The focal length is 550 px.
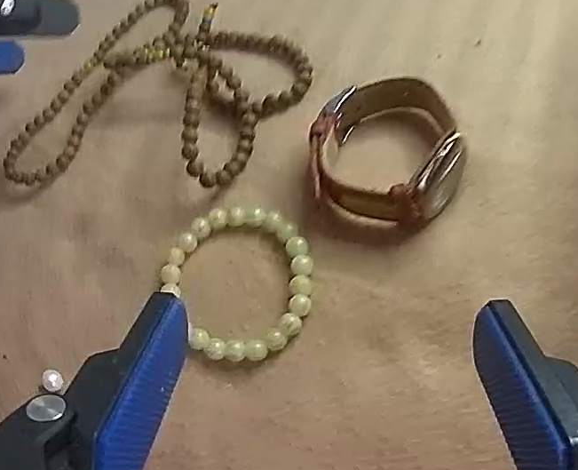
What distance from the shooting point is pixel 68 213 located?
238 mm

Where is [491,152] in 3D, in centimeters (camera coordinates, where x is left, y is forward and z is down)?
(-7.9, 20.1, -3.1)

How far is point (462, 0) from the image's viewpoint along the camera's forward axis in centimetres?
24.2

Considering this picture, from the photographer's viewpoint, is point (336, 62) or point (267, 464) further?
point (336, 62)

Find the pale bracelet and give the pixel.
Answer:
(242, 283)

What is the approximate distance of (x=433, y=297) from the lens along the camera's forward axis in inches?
7.17

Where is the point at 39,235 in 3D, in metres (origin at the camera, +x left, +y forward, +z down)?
(0.116, 0.237, 0.003)

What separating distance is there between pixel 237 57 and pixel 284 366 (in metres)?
0.153

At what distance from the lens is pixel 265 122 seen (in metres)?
0.234

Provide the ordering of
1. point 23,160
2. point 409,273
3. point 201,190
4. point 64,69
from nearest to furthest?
point 409,273
point 201,190
point 23,160
point 64,69

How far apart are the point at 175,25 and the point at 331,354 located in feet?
0.646

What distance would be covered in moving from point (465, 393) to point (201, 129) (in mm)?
157

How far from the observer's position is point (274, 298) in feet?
0.645

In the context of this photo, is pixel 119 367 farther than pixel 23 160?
No

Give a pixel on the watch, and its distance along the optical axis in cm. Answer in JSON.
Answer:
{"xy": [388, 163], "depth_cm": 21.0}

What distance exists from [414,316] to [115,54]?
0.674 ft

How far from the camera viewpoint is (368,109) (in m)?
0.216

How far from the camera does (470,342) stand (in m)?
0.172

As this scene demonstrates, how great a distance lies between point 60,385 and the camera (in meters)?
0.201
